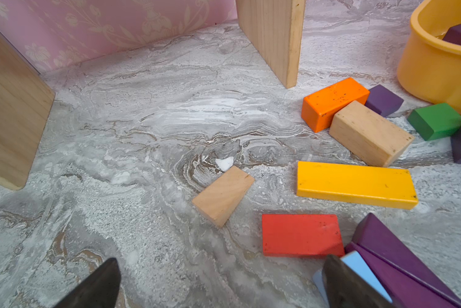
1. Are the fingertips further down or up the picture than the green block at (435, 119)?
Down
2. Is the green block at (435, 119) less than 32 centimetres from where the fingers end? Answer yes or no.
Yes
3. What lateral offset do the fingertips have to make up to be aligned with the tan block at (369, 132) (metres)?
Right by 0.134 metres
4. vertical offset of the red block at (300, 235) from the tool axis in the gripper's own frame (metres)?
Down by 0.045 metres
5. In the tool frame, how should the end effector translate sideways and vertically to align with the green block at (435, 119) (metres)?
Right by 0.204 metres, up by 0.021 metres
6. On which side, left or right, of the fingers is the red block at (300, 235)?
Right
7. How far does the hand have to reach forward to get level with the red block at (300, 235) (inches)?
Approx. 2.2 inches
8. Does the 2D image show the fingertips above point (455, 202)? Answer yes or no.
No
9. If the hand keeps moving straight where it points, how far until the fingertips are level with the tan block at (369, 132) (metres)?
Approx. 0.111 metres
